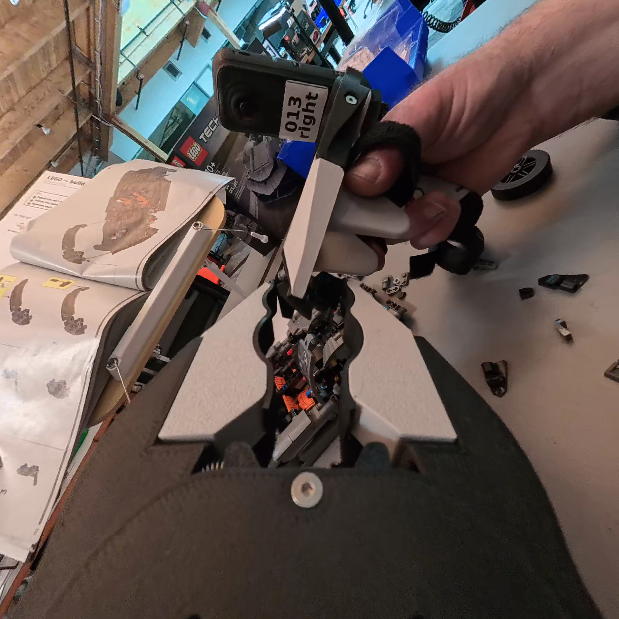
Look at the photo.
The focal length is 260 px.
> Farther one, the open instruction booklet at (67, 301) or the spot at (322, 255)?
open instruction booklet at (67, 301)
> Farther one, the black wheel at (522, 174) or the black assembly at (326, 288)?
black wheel
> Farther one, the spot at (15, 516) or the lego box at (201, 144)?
lego box at (201, 144)
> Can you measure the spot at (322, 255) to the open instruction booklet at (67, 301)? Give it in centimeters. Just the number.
30.7
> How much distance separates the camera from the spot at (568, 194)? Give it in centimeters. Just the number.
20.0
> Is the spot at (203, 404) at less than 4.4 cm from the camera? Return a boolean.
False
